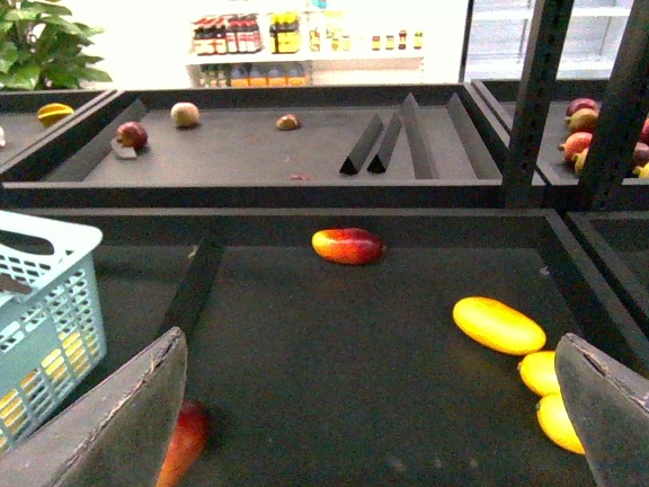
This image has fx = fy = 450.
Of the point at x=327, y=259 and the point at x=346, y=373, nearest the camera position is the point at x=346, y=373.
Seen from the camera, the point at x=278, y=370 lies further off than the point at x=491, y=480 by about 135 mm.
Of the point at x=465, y=273 and the point at x=59, y=308, the more remote from the camera is the point at x=465, y=273.
The range from the camera to the point at x=488, y=468 is 495 mm.
The straight-line distance between the point at x=59, y=308 and the point at x=278, y=370 is 281 mm.
